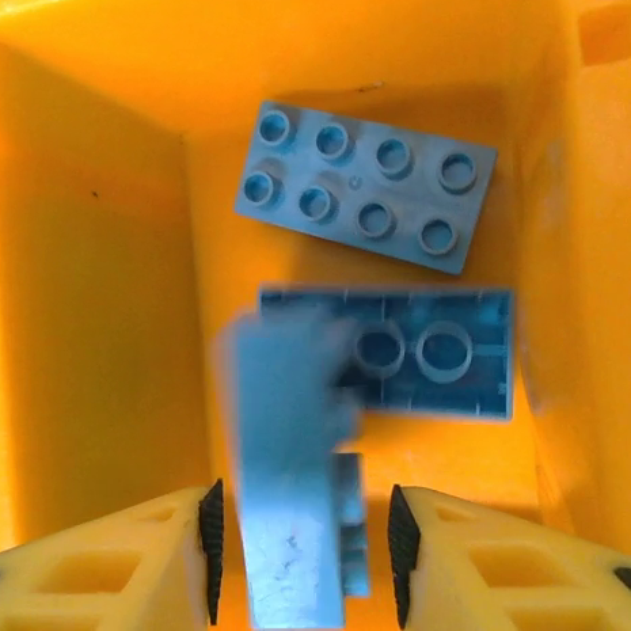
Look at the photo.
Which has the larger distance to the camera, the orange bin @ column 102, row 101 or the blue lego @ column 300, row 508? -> The orange bin is further.
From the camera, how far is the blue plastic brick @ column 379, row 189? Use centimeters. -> 13.4 centimeters from the camera.
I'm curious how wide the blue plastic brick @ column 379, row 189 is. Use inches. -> About 1.2 inches.
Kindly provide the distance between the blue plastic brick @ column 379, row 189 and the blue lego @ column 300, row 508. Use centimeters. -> The distance is about 7.8 centimeters.
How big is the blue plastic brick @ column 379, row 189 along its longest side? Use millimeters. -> I'd guess 62 millimeters.
